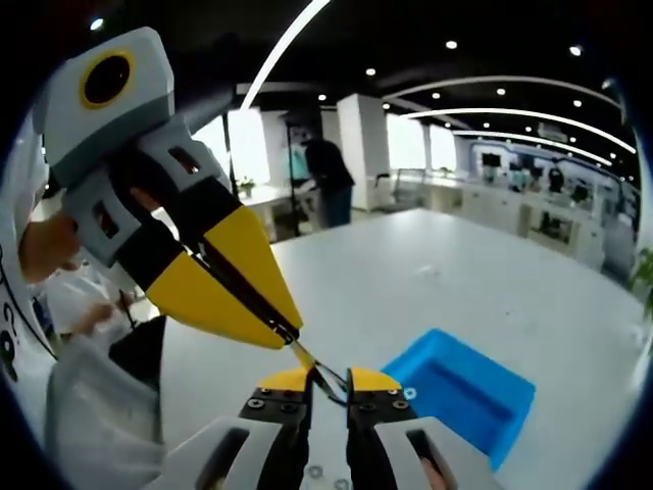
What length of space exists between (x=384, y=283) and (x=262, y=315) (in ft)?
1.363

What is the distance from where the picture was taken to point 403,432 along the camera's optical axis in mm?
46

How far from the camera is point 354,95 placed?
9.550 feet

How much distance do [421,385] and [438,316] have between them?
0.490 feet

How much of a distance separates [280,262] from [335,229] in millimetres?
312

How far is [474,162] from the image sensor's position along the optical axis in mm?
4205

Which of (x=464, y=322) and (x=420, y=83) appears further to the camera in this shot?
(x=420, y=83)

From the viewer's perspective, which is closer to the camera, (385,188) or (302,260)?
(302,260)

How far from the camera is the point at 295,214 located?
199.6 cm

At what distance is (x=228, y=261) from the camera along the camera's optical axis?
2.68 inches

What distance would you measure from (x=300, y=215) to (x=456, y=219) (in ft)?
5.678

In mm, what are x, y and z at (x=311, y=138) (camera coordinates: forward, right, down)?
(1604, -149, -1005)

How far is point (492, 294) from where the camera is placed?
36.3 centimetres

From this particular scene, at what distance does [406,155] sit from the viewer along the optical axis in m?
4.014

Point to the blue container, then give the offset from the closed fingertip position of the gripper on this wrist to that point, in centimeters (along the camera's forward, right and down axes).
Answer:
[459,392], offset (7.0, 15.9, 10.7)

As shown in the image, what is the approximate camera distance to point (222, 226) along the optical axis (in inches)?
2.78

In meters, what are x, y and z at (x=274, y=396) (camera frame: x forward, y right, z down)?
(0.070, -0.021, 0.054)

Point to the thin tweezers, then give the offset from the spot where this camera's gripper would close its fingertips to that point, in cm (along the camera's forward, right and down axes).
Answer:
(307, 359), offset (-3.7, -1.4, -1.7)

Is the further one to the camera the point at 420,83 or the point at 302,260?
the point at 420,83
